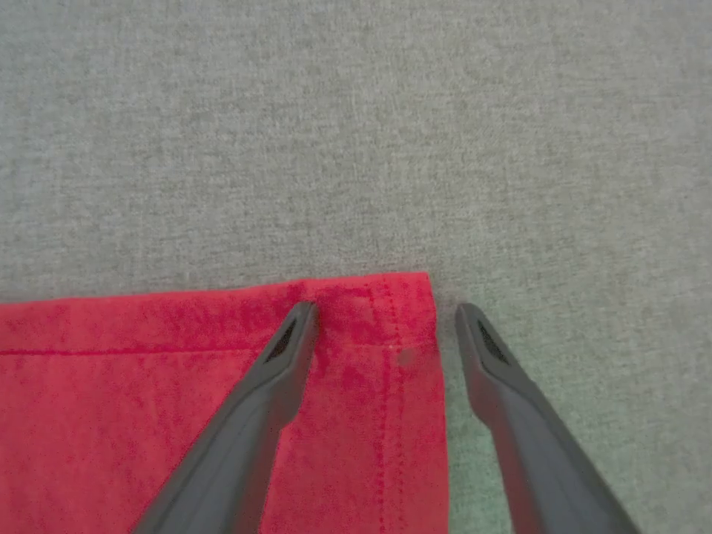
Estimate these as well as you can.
(1) What's the camera's distance to the point at (25, 389) in millimeters? A rough figure will do.
Solution: 97 mm
(2) What's the distance to the point at (454, 53) from the camera position in millimeters? A rough figure will do.
Solution: 117 mm
(3) Range to the point at (641, 454) in millimeters? A rough figure will do.
Solution: 99 mm
(4) 50 mm: is the point at (182, 345) farther than that from the camera?
Solution: yes
